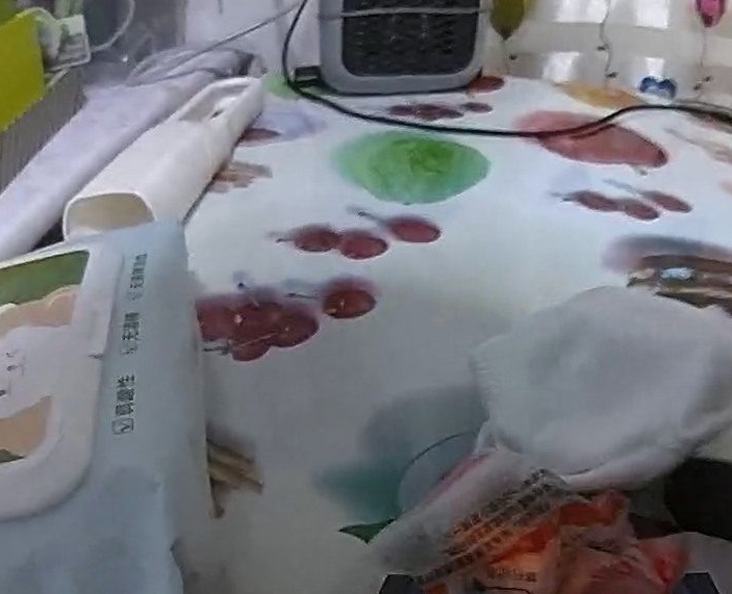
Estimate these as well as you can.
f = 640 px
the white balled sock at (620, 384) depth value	13.4 centimetres
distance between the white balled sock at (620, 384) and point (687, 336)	1.9 centimetres
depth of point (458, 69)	43.8 centimetres
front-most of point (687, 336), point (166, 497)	point (166, 497)
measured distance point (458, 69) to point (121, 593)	41.7 centimetres
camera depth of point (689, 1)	51.4 centimetres
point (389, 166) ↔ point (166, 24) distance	43.5 centimetres
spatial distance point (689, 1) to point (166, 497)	61.5 centimetres
